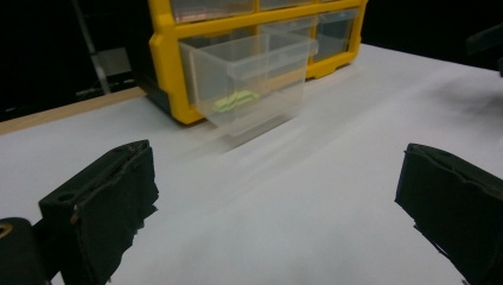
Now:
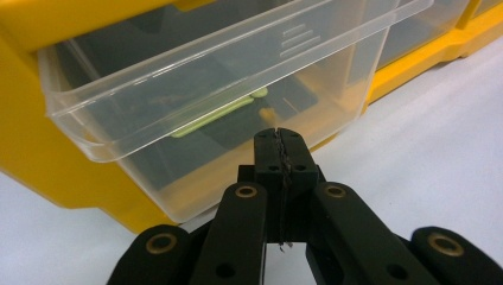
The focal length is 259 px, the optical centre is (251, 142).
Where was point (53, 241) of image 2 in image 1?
[133, 134]
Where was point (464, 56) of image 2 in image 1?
[315, 77]
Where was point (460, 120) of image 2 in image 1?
[309, 95]
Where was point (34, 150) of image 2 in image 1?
[169, 63]
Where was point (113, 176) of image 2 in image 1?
[181, 81]
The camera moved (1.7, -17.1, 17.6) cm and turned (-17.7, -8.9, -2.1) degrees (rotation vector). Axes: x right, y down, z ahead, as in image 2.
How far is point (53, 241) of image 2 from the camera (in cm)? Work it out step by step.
Same point in image 1: (133, 134)
Lens distortion: small
Corrected for the turn = (133, 134) rotated by (17.7, 8.9, 2.1) degrees = (175, 49)
Disparity in y = 49 − 241 = -192 px
Pixels from centre = 49 − 142 = -93 px
Depth = (focal length × move down − pixels from centre × move ahead) / disparity = (259 × (-17.1) − (-93) × 17.6) / (-192) = (-4428.9 − (-1636.8)) / (-192) = -2792.1 / (-192) = 14.5 cm
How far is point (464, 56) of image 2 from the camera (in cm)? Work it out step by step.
Same point in image 1: (315, 77)
Lens distortion: small
Corrected for the turn = (315, 77) rotated by (17.7, 8.9, 2.1) degrees = (378, -22)
Disparity in x = 378 − 464 = -86 px
Pixels from centre = 378 − 251 = 127 px
Depth = (focal length × move right − pixels from centre × move ahead) / disparity = (259 × 1.7 − 127 × 17.6) / (-86) = (440.3 − 2235.2) / (-86) = -1794.9 / (-86) = 20.9 cm
